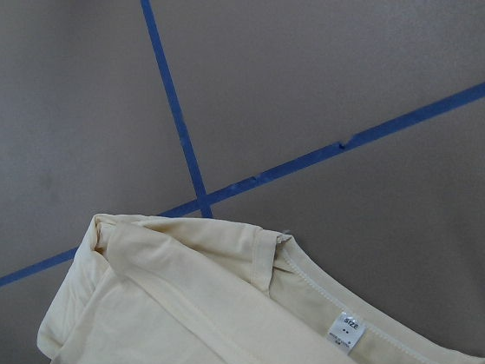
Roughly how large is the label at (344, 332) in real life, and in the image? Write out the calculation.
True size: about 2.6 cm
Edges: (335, 345), (355, 318)
Size in the image = sqrt((355 - 335)^2 + (345 - 318)^2) = 34 px
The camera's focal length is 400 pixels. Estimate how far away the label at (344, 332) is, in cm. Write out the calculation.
Distance from the camera = focal length * true size / size in the image = 400 * 2.6 / 34 = 30.6 cm
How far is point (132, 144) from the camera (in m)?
0.404
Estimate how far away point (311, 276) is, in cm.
31.0
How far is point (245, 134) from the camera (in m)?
0.349
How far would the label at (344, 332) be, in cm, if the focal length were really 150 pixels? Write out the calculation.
Distance from the camera = focal length * true size / size in the image = 150 * 2.6 / 34 = 11.5 cm
